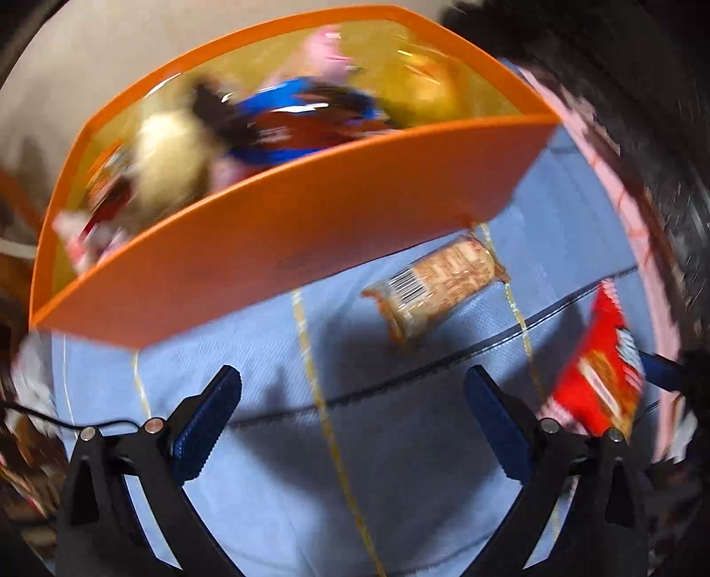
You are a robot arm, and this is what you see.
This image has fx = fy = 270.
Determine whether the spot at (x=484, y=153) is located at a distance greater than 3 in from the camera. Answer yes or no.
Yes.

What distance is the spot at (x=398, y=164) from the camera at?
Roughly 10.6 cm.

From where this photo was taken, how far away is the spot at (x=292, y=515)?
Roughly 14.8 cm.

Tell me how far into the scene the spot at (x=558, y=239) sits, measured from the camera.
Roughly 20.3 cm.

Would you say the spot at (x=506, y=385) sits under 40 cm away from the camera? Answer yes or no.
Yes.

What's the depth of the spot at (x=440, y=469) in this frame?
Roughly 15.7 cm.

